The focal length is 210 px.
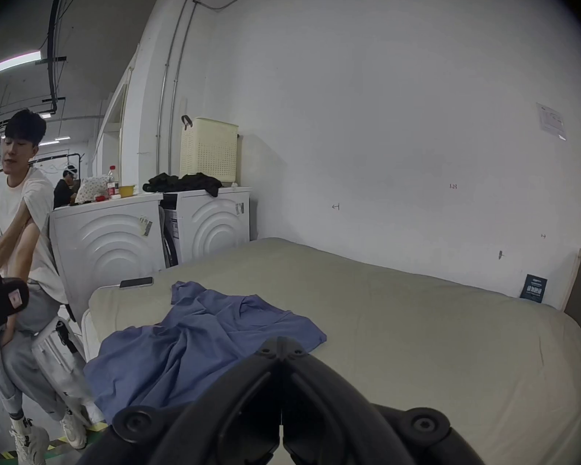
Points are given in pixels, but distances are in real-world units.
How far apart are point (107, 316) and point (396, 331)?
89.4cm

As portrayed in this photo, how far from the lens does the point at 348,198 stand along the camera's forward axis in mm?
1166

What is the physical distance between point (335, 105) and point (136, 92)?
1899mm

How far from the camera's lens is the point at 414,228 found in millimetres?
973

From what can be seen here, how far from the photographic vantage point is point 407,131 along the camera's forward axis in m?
0.904

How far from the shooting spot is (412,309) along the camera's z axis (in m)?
0.612

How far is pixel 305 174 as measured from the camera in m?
1.300

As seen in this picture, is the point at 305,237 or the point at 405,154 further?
the point at 305,237

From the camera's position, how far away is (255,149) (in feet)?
4.943

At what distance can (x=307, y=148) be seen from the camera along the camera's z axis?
125.9 centimetres

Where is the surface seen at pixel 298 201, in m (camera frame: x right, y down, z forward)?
(0.056, -0.202, 1.365)

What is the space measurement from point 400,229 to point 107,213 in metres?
1.423

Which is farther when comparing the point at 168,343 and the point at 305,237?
the point at 305,237

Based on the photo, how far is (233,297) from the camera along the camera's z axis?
2.102 feet

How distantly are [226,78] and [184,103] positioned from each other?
18.66 inches

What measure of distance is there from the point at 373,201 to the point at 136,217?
47.56 inches

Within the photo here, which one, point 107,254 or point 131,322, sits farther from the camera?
point 107,254

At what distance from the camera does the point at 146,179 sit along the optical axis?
1520 mm

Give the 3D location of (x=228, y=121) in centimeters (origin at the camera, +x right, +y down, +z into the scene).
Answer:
(-53.6, -99.3, 162.9)

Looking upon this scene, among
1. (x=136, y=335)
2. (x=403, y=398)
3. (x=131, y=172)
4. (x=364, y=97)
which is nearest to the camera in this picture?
(x=403, y=398)

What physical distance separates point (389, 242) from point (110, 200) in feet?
4.693

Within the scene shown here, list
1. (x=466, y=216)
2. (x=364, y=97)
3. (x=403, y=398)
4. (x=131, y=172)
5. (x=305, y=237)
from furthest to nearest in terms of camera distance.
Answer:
(x=131, y=172) → (x=305, y=237) → (x=364, y=97) → (x=466, y=216) → (x=403, y=398)

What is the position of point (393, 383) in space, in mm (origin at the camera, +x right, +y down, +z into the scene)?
(224, 316, 331)
